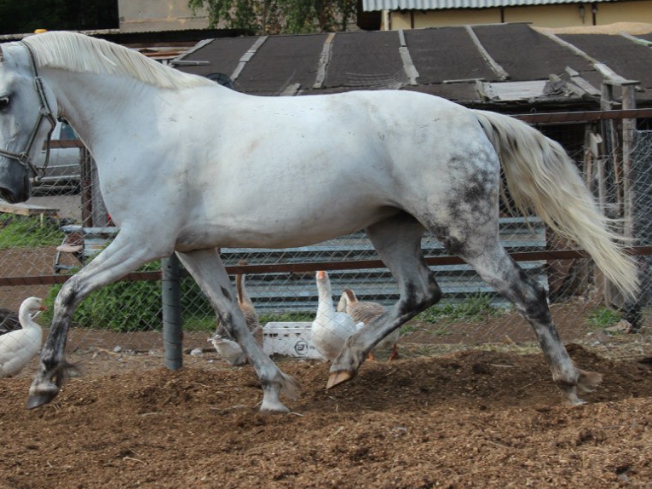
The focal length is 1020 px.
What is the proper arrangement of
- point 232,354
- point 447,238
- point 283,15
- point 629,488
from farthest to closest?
point 283,15
point 232,354
point 447,238
point 629,488

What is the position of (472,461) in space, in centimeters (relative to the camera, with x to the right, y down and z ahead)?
(57, 84, 405)

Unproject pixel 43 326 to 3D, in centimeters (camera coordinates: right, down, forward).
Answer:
(-257, 75, 923)

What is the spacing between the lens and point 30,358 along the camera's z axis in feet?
21.5

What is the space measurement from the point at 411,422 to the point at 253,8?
1982 cm

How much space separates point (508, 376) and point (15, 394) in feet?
9.26

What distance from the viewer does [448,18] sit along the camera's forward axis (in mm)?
20868

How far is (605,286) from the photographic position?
354 inches

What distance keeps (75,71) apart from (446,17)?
1661 cm

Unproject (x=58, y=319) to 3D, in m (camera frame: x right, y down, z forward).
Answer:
(-1.32, 0.37, 5.02)

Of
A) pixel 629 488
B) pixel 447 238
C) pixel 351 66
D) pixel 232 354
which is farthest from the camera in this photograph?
pixel 351 66

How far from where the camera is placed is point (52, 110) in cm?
504

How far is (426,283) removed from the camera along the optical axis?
5545 millimetres

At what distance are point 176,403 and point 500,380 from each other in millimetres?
1843

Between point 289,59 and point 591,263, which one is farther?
point 289,59

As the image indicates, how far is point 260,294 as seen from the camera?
365 inches

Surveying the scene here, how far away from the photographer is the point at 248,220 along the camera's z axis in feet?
16.4

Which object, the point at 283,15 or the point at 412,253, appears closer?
the point at 412,253

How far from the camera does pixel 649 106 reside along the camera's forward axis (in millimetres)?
9999

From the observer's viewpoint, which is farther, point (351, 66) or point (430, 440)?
point (351, 66)

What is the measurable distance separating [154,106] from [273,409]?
1644mm

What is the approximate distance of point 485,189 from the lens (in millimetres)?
5058

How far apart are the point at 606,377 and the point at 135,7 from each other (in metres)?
27.2
